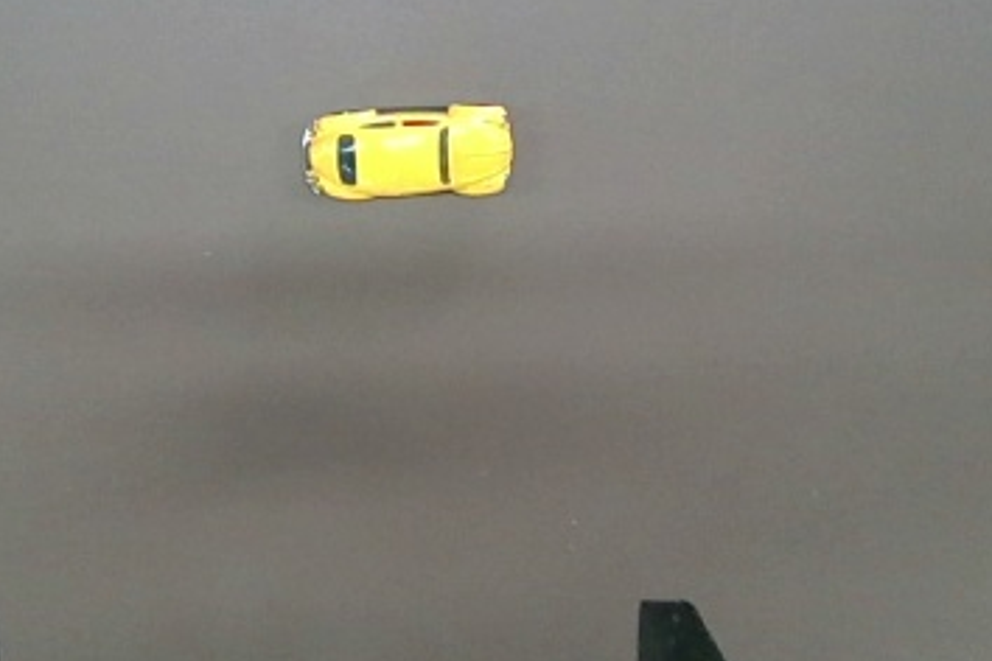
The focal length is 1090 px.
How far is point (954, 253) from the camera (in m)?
0.605
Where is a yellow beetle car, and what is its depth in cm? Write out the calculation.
Pixel: (376, 152)
Edge pixels: (306, 156), (511, 148)
Size in pixels = √((511 − 306)² + (156 − 148)²) = 205 px
True size ≈ 10.6 cm
Depth = focal length × true size / size in pixels = 1090 × 10.6 / 205 = 56.4 cm
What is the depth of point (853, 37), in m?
0.582
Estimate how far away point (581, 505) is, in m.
0.626
